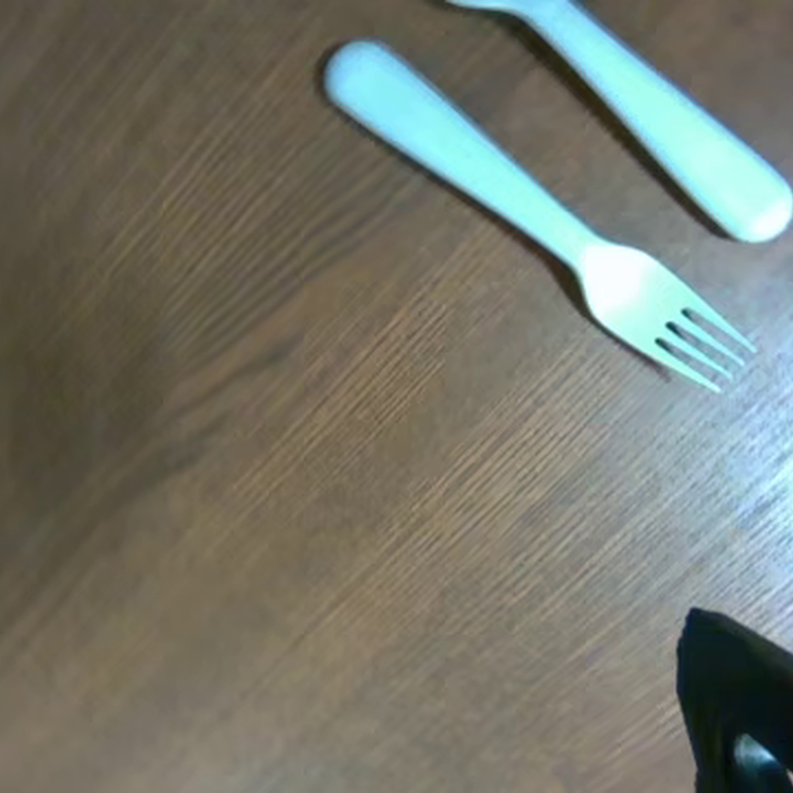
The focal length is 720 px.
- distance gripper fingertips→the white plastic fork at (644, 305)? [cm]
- 18.6 cm.
